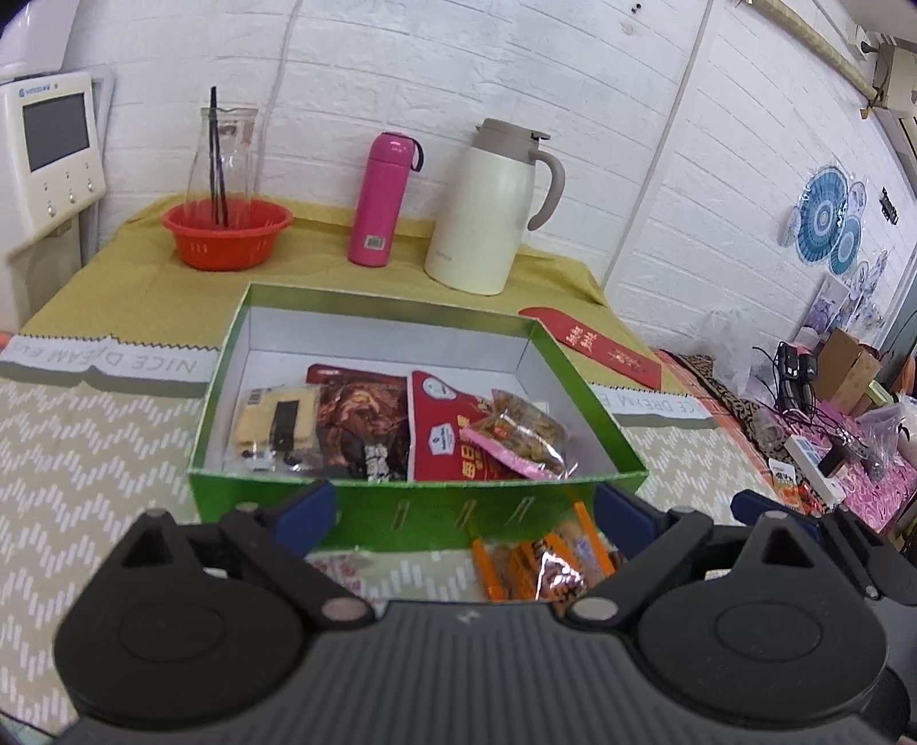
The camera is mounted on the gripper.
Taking the top-left corner as the origin, which would have the minimum y pixel coordinate, the cream thermos jug or the red pouch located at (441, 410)? Answer in JSON.
Answer: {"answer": "the cream thermos jug"}
In a top-to-bottom list of what's in the photo, would the cream thermos jug be placed ahead of the packet located at (520, 435)? Answer in JSON.
Answer: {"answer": "yes"}
With a single light equally far from each, which of the packet located at (520, 435) or the cream thermos jug would shade a bigger patch of the surface behind it? Answer in JSON.
Answer: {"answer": "the cream thermos jug"}
Using a camera frame where z increases straight out from the lens, is the z value of the cream thermos jug smaller than that of the packet located at (520, 435)? Answer in JSON.
Answer: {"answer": "no"}
